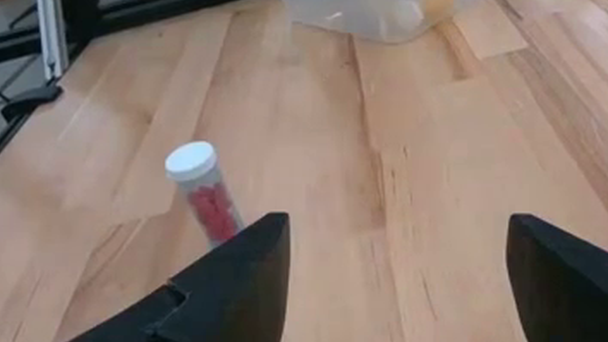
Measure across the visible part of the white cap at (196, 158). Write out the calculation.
Actual size: about 2.6 cm
Edge pixels: (165, 169), (214, 153)
Apparent size = sqrt((214 - 165)^2 + (169 - 153)^2) = 52 px
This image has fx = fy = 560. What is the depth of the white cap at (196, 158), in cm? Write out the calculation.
Depth = focal length * actual size / apparent size = 560 * 2.6 / 52 = 28.0 cm
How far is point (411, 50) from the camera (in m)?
0.470
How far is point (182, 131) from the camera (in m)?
0.448
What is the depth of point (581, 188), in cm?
29.2
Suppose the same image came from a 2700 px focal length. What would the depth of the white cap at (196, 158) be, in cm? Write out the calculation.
Depth = focal length * actual size / apparent size = 2700 * 2.6 / 52 = 135.0 cm
